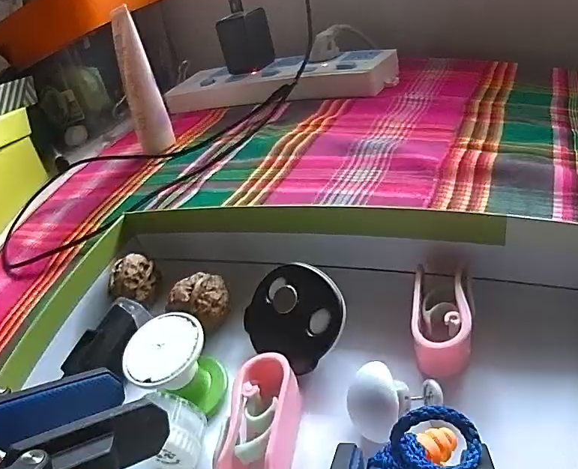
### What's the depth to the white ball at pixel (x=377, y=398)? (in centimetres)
~13.0 cm.

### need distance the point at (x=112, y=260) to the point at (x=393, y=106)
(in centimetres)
~24.5 cm.

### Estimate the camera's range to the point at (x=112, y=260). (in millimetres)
~248 mm.

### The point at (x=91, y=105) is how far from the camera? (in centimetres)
~55.8 cm.

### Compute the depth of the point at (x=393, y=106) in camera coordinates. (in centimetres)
~36.7 cm.

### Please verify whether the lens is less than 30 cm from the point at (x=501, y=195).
Yep.

